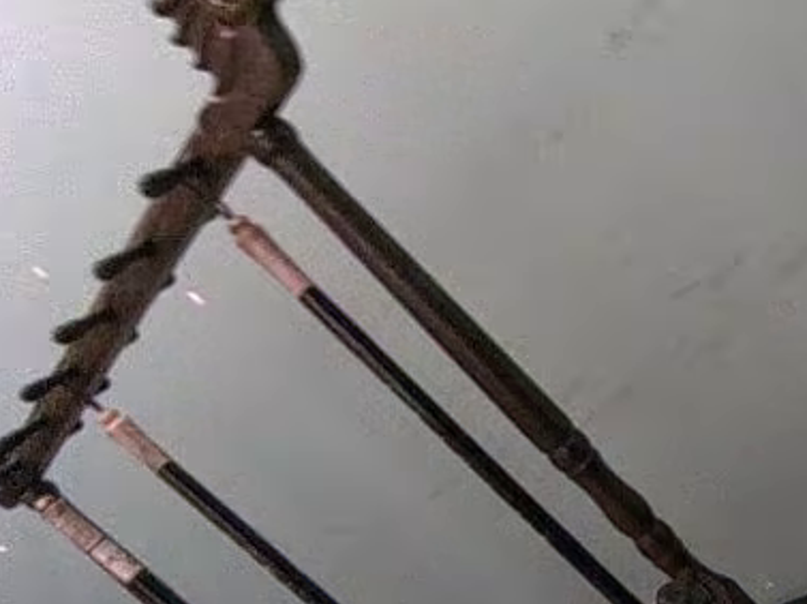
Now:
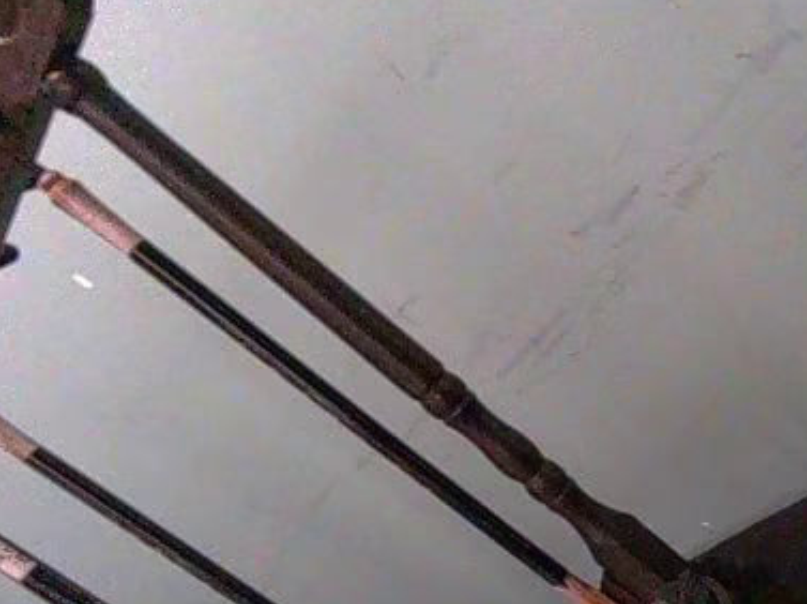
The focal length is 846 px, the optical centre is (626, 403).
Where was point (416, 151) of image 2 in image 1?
[532, 205]
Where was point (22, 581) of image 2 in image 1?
[128, 584]
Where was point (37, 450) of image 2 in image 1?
[168, 463]
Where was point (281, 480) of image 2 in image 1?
[355, 503]
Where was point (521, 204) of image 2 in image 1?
[627, 263]
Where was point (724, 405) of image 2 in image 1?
[802, 472]
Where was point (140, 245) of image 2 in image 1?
[309, 289]
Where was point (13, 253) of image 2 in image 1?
[172, 280]
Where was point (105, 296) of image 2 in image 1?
[213, 312]
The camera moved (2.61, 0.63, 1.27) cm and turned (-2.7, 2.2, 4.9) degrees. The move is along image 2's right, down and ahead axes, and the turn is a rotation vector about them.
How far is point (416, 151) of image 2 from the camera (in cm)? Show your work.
Match in image 1: (532, 205)
Lens distortion: small
Without the rotation = (532, 205) rotated by (2.7, -2.2, -4.9) degrees = (479, 172)
Disparity in x = 479 - 416 = 63 px
Pixels from centre = 479 - 626 = -147 px
Depth = (focal length * move right - pixels from centre * move ahead) / disparity = (846 * 2.61 - (-147) * 1.27) / 63 = (2208.06 - (-186.69)) / 63 = 2394.75 / 63 = 38.0 cm
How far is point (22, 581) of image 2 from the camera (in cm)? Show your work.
Match in image 1: (128, 584)
Lens distortion: too large to triangulate
Depth by eye ≈ 34.3 cm
